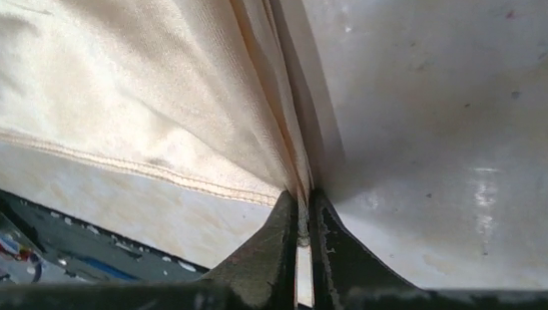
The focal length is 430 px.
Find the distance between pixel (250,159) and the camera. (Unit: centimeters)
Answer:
15.4
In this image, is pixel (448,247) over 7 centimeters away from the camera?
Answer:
yes
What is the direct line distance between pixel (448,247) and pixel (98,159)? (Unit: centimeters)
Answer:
17.4
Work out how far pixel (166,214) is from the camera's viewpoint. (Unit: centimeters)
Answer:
23.6
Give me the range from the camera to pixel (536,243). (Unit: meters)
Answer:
0.110
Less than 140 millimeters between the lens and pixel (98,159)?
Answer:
no
